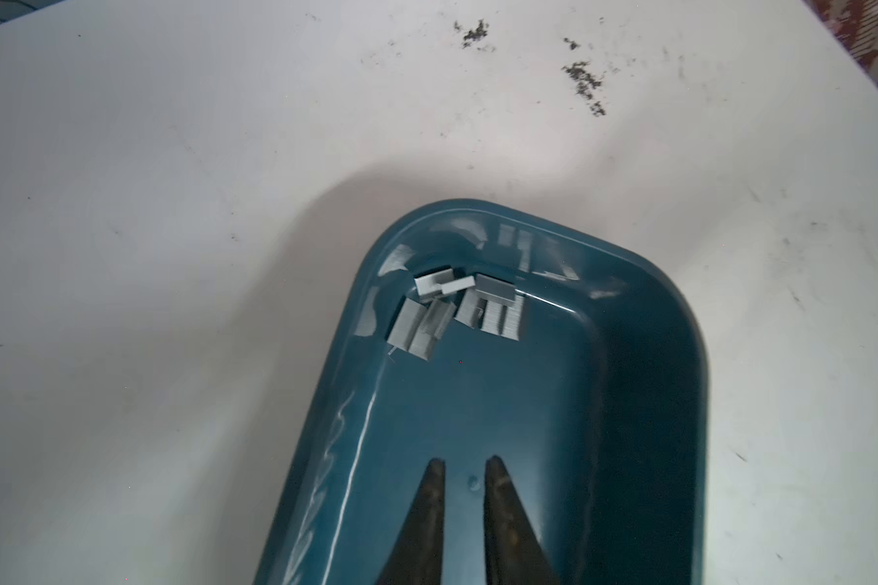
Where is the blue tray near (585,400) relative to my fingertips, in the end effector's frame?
right: 76 mm, then down: 63 mm, then forward: 90 mm
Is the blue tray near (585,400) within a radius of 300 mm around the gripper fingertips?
yes
